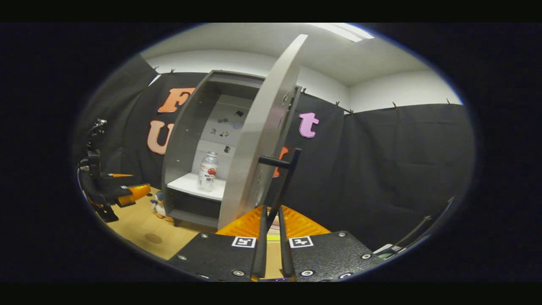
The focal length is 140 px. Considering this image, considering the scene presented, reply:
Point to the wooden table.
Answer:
(135, 224)

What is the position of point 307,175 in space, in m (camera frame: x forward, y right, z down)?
(1.092, 0.298, 0.187)

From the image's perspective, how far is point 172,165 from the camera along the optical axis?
454mm

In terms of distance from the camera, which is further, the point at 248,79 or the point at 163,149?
the point at 163,149

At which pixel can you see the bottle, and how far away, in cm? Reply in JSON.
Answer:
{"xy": [207, 171], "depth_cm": 48.9}

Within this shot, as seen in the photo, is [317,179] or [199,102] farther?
[317,179]

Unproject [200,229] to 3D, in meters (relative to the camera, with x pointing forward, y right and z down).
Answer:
(0.523, -0.370, 0.432)

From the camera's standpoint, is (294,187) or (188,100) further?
(294,187)

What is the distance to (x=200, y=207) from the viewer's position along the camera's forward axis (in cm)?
67.2

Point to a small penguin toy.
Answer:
(159, 206)

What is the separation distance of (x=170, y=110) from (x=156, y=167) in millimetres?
531

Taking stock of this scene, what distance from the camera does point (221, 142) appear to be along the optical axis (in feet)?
2.558

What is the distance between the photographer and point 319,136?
110.3 centimetres

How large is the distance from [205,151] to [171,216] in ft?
1.561

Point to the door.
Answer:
(262, 126)

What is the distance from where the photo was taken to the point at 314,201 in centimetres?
111.0

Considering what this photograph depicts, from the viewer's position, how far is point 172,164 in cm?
46.0

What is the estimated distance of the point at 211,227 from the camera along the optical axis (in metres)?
0.533

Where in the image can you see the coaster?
(153,238)

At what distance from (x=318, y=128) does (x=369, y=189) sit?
70.9 cm

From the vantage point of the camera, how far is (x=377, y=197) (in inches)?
26.61

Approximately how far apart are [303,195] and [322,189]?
19.3 cm
